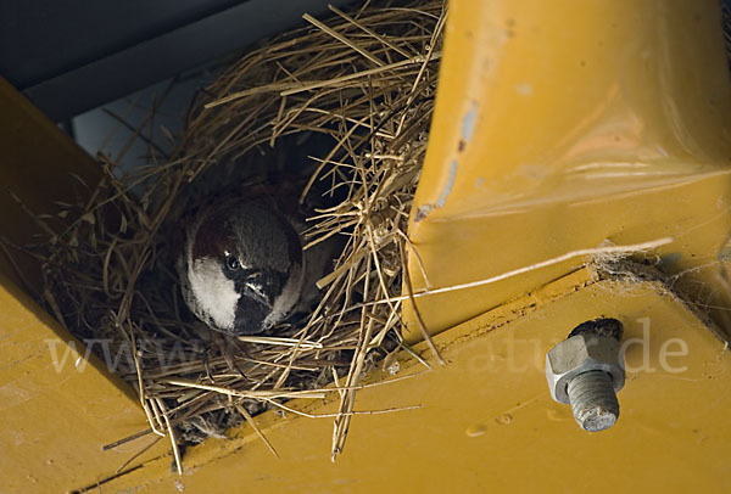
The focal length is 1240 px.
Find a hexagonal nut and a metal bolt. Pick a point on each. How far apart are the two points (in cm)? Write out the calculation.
Hexagonal nut: pixel (582, 363), depth ≈ 26.4 cm
Metal bolt: pixel (589, 372), depth ≈ 26.4 cm
Difference across the image ≈ 0.2 cm
Depth difference = 26.4 - 26.4 = 0.0 cm
Total distance = √(difference across the image² + depth difference²) = √(0.2² + 0.0²) = 0.2 cm
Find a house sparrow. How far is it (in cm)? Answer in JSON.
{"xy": [247, 264], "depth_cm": 36.8}
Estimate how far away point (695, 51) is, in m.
0.225
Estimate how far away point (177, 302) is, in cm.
37.4
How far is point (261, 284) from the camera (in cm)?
36.4
